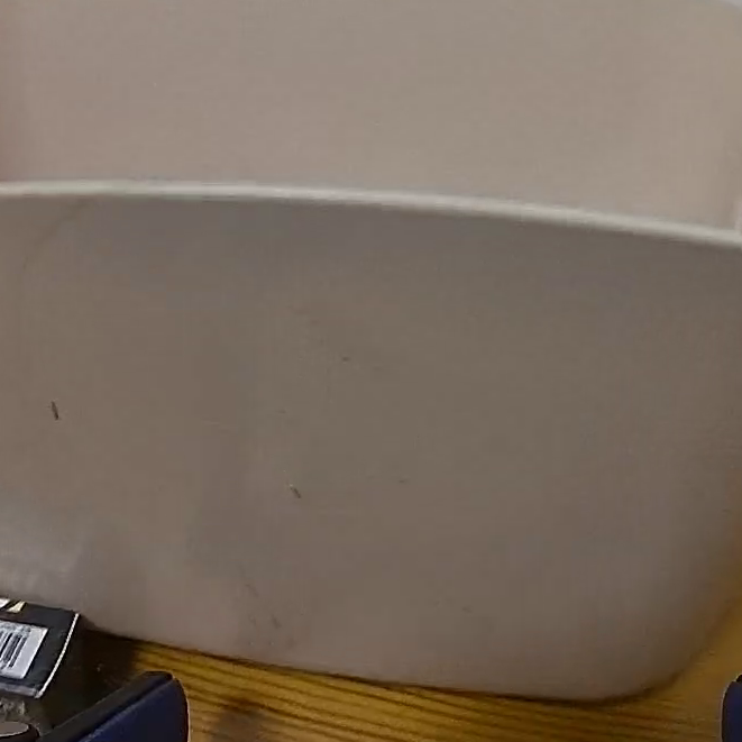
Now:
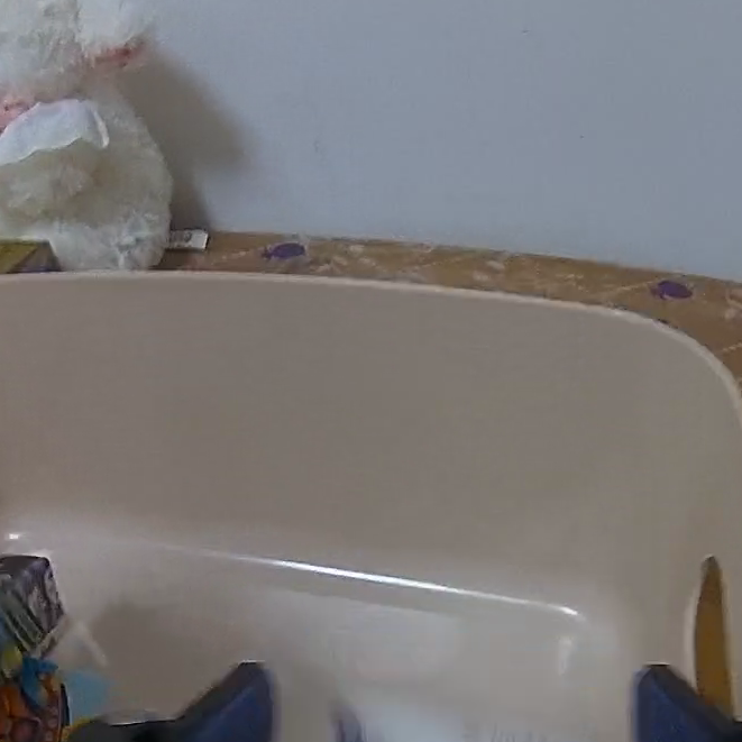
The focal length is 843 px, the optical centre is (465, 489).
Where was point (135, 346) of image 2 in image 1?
[200, 8]
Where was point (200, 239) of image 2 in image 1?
hidden
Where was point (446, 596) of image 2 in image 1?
hidden
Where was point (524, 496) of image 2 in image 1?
[559, 147]
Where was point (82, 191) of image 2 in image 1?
out of view
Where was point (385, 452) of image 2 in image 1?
[430, 103]
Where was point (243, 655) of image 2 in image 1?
[276, 298]
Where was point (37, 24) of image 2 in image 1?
out of view
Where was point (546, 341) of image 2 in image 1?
out of view
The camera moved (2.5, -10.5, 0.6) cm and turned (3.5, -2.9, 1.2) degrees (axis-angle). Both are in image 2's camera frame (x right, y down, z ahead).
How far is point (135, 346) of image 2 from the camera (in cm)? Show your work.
In image 1: (200, 8)
Lens distortion: too large to triangulate
Depth by eye: about 25.9 cm
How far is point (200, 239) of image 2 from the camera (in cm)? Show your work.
In image 1: hidden, so can't triangulate
Depth by eye: about 53.6 cm
